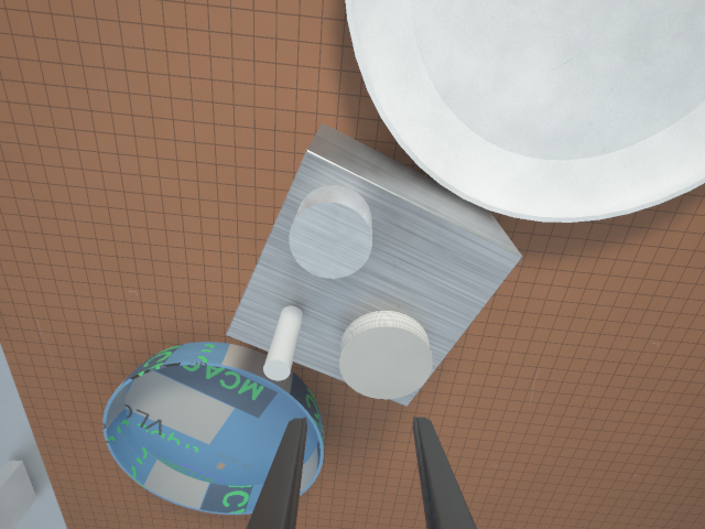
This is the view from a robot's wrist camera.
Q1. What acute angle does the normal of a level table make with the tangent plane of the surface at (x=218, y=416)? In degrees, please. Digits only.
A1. 90

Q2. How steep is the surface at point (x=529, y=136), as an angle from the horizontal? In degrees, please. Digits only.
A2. 0

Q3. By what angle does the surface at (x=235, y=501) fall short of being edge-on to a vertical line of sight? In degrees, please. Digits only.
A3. 5

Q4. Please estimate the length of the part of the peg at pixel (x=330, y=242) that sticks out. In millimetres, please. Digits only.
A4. 20

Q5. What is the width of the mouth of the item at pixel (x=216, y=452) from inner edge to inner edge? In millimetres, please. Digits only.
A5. 145

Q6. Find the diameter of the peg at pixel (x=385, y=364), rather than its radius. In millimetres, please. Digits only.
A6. 41

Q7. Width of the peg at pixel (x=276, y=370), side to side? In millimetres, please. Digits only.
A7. 10

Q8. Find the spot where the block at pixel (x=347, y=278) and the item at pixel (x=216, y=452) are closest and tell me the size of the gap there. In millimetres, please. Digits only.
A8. 51

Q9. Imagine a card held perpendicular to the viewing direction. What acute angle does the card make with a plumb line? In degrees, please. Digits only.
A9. 62

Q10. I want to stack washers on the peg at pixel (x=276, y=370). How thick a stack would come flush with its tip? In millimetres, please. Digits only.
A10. 37

